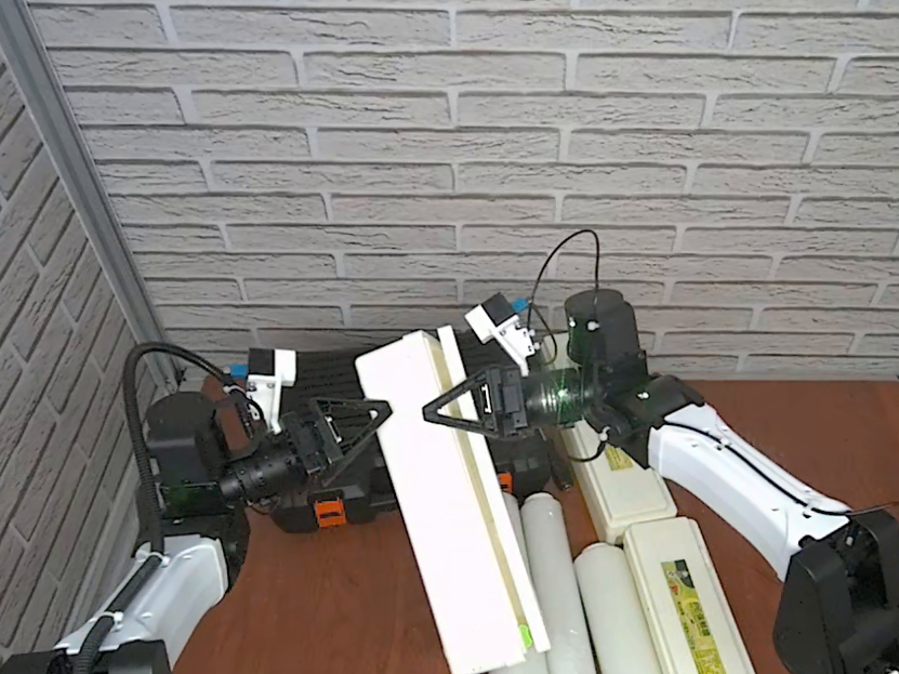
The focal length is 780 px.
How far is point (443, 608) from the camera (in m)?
0.77
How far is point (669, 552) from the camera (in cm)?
93.7
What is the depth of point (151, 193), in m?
1.03
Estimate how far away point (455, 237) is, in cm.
108.7
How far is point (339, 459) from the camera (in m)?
0.73
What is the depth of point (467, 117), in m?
0.95
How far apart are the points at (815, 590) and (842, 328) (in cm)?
77.4
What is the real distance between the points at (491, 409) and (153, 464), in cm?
30.1
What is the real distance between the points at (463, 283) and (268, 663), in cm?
59.0
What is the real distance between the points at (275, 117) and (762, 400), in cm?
79.7
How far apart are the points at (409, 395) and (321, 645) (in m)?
0.36
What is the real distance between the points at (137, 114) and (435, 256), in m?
0.41
